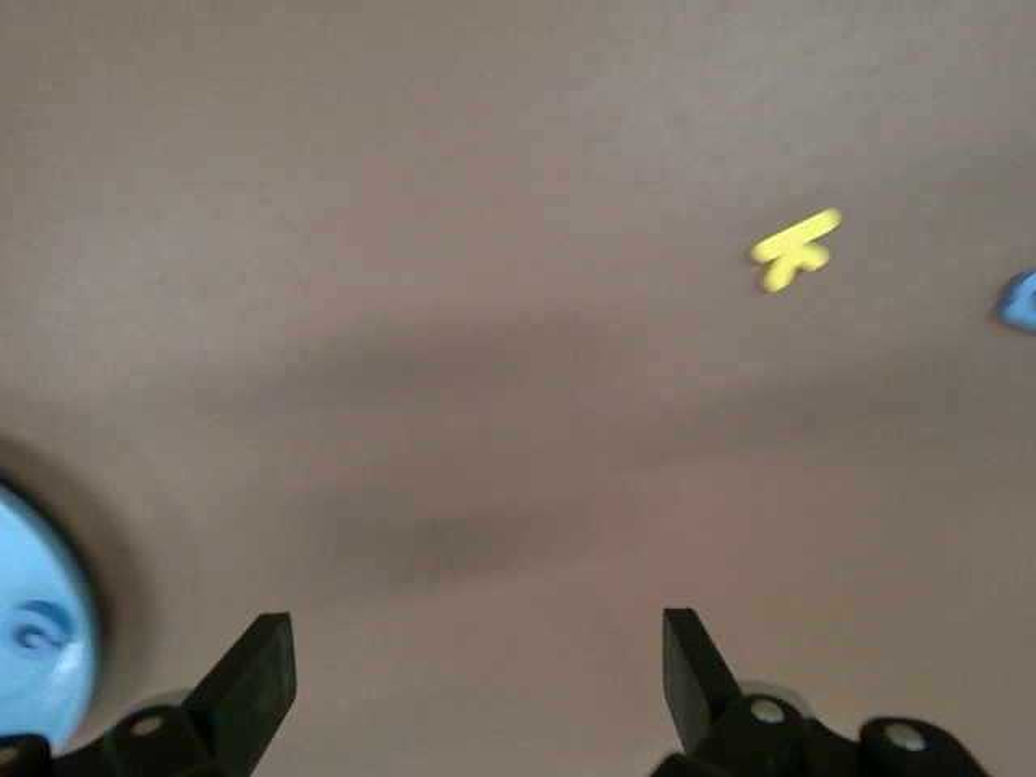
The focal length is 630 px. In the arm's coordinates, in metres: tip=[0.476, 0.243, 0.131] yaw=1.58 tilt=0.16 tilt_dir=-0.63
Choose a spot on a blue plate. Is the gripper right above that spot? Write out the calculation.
Blue plate: at (49, 611)
Spot straight below the gripper: (523, 447)
Offset right in the picture ≈ -0.253 m
Offset up in the picture ≈ -0.094 m
Picture right, in the arm's axes = (cos(yaw), sin(yaw)) = (cos(1.58), sin(1.58)) = (-0.009, 1.000)
Picture up, in the arm's axes = (-sin(yaw), cos(yaw)) = (-1.000, -0.009)
Move = offset right * picture right + offset up * picture up = -0.253 * (-0.009, 1.000) + (-0.094) * (-1.000, -0.009) = (0.096, -0.252) m
New position = tip + move = (0.476, 0.243) + (0.096, -0.252) = (0.572, -0.009) m
Length of the move = sqrt(0.096^2 + (-0.252)^2) = 0.270 m
Lined up (within 0.02 m)? 0.270 >= 0.02, so no
